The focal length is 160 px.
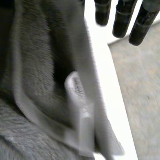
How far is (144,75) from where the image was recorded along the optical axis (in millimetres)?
696

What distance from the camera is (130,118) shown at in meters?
0.64

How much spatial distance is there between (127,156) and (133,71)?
14.76 inches

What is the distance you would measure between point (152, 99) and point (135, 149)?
0.20 m

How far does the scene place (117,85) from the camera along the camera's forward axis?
27.76 inches

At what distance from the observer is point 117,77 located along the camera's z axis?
0.75 m

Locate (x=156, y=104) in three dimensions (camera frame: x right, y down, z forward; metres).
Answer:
(0.289, 0.092, 0.616)

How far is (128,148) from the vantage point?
52.7 centimetres

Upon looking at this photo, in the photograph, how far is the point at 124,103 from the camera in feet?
2.24

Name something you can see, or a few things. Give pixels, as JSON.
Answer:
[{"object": "label", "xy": [78, 101]}]

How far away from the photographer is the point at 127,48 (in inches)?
31.92

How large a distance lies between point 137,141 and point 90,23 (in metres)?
0.51

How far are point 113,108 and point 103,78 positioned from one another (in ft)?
0.37

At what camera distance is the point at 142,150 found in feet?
1.86

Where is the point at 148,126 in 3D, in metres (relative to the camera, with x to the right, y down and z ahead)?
(0.247, 0.171, 0.595)
